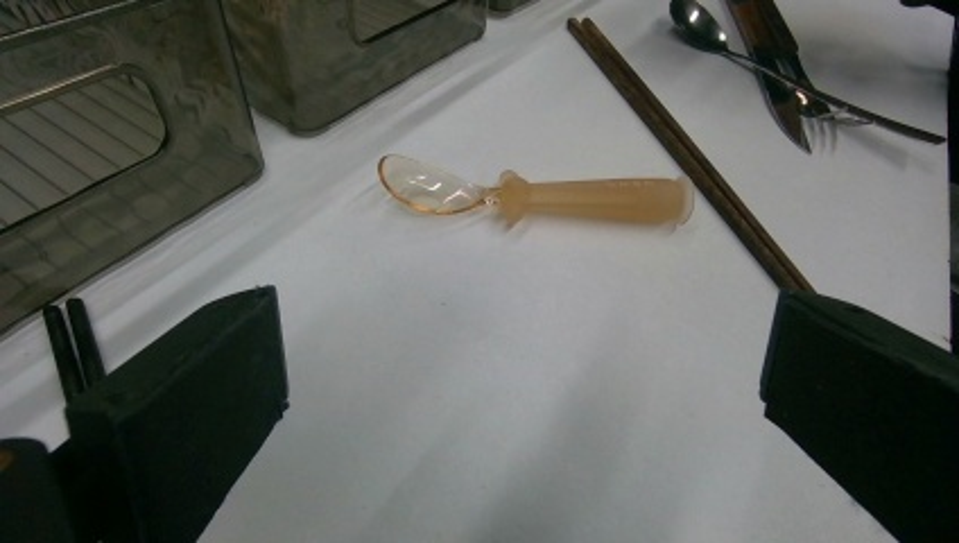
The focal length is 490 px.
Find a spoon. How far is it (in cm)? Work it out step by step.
Pixel: (627, 200)
Opposite edges: (383, 184), (690, 210)
Span in pixels = sqrt((690 - 383)**2 + (210 - 184)**2) = 308 px
Physical span ~ 13.4 cm
Distance = focal length * physical span / span in pixels = 490 * 13.4 / 308 = 21.3 cm
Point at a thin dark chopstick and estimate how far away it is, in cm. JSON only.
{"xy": [641, 98], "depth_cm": 27.4}
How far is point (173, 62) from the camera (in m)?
0.15
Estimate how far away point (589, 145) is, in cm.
24.6
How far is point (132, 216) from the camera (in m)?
0.17
